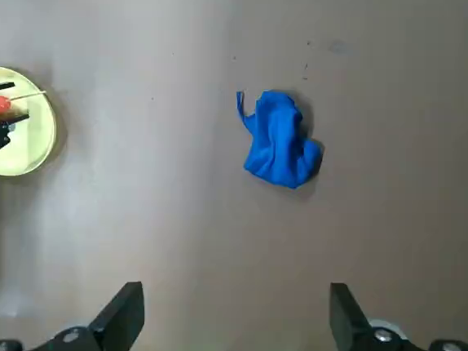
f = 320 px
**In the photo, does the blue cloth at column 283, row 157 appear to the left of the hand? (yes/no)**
No

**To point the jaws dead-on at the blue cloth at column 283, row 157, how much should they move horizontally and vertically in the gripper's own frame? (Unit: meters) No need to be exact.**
Shift 0.05 meters right and 0.04 meters up.

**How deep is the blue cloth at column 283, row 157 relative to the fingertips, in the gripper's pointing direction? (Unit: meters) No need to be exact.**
Still 0.36 meters.

